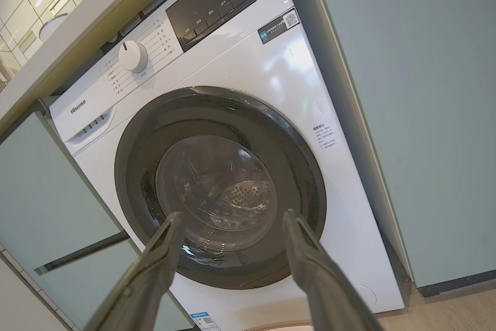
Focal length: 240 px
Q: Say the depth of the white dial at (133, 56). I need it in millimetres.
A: 468 mm.
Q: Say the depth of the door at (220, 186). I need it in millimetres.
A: 576 mm.
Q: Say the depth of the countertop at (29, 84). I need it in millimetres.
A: 516 mm.
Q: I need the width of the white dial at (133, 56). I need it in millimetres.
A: 61 mm.
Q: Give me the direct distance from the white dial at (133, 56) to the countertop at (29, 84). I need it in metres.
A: 0.259 m.
